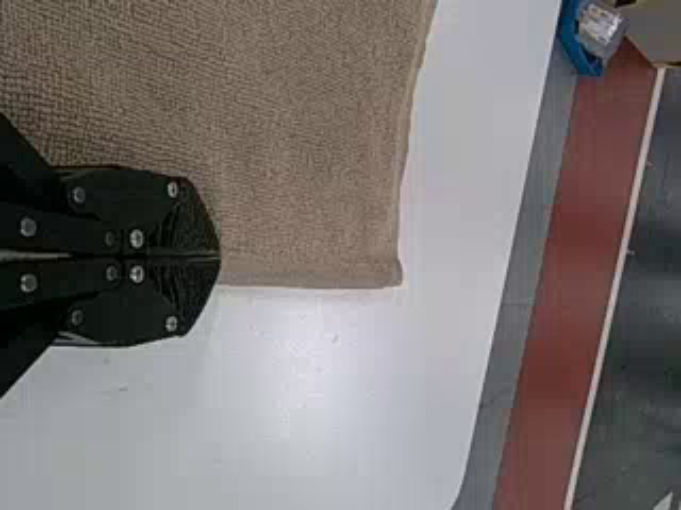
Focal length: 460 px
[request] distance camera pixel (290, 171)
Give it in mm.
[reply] 225 millimeters
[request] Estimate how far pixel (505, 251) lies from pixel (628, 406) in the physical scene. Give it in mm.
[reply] 3428 millimeters
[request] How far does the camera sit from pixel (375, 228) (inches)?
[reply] 10.6 inches
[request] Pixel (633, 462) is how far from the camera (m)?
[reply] 3.313 meters
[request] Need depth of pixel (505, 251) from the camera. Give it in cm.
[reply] 35.5 centimeters
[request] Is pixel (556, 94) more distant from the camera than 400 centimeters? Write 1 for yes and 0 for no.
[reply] 0
